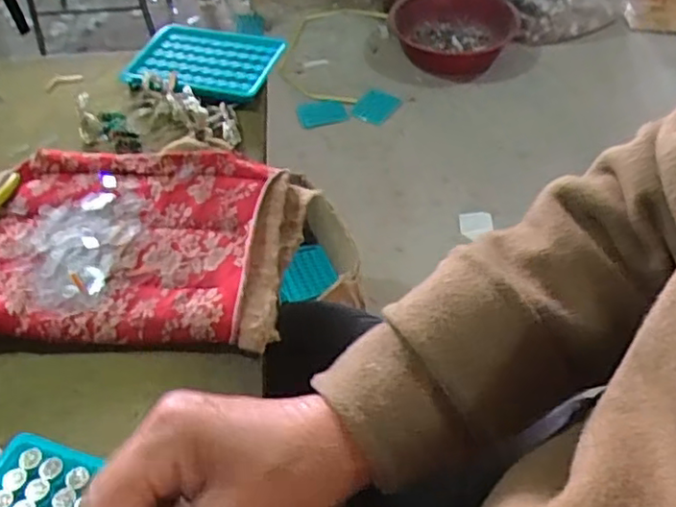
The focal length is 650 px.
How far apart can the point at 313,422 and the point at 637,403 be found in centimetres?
12.8

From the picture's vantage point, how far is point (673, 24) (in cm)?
184.3

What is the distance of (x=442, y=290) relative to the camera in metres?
0.298

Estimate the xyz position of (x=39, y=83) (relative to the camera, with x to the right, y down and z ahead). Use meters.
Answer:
(-0.277, -0.158, 0.607)

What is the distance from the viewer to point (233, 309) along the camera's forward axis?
400mm

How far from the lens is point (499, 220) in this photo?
1.465 m

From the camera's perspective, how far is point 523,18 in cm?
174.7

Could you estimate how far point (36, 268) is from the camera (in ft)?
1.409

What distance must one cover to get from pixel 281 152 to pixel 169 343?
121.6 cm

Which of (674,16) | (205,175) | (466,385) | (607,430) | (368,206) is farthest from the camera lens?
(674,16)

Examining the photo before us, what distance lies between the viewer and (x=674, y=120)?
1.010 ft

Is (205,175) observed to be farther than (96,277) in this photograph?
Yes

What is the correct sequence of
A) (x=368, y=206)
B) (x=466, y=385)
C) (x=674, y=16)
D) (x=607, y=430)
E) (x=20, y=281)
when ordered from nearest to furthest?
(x=607, y=430)
(x=466, y=385)
(x=20, y=281)
(x=368, y=206)
(x=674, y=16)

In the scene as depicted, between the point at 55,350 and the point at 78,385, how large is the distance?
0.031m

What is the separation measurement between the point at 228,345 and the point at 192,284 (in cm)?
5.0

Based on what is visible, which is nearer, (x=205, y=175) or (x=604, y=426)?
(x=604, y=426)

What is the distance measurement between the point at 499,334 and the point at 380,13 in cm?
181.7

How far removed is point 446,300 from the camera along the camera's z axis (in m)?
0.293

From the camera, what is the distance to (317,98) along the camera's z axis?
169.7 cm

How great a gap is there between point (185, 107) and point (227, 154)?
2.49 inches

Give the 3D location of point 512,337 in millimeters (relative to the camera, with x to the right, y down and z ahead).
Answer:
(76, 37, 284)

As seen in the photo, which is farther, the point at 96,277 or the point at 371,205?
the point at 371,205

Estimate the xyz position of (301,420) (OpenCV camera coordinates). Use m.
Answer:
(-0.015, 0.070, 0.275)
